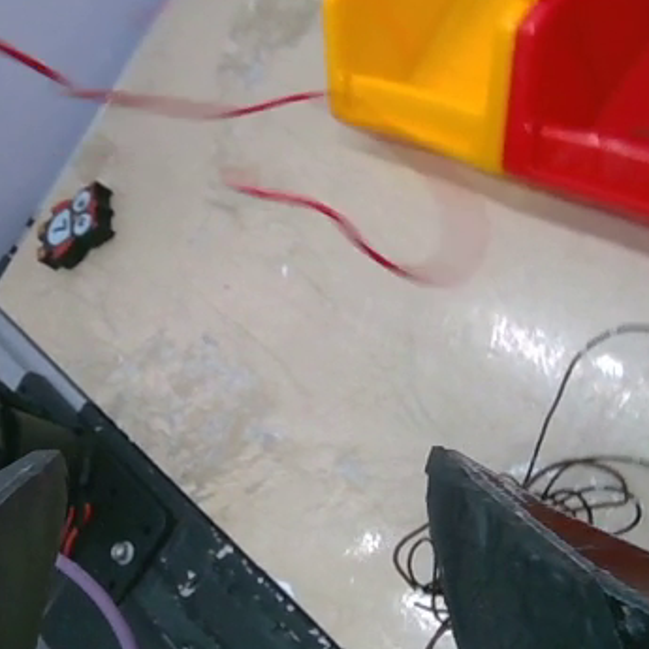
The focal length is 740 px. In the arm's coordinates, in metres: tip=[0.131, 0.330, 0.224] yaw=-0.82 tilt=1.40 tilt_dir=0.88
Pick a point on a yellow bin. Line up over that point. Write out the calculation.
Yellow bin: at (427, 4)
Going straight down, the gripper lands at: (558, 610)
Gap right in the picture ~ 0.002 m
Gap up in the picture ~ 0.325 m
Picture right, in the arm's axes = (cos(yaw), sin(yaw)) = (cos(-0.82), sin(-0.82)) = (0.682, -0.731)
Picture up, in the arm's axes = (-sin(yaw), cos(yaw)) = (0.731, 0.682)
Move = gap right * picture right + gap up * picture up = 0.002 * (0.682, -0.731) + 0.325 * (0.731, 0.682) = (0.239, 0.220) m
New position = tip + move = (0.131, 0.330) + (0.239, 0.220) = (0.370, 0.550) m
Distance to move = sqrt(0.239**2 + 0.220**2) = 0.325 m
Lined up before the move (within 0.02 m)? 0.325 >= 0.02, so no
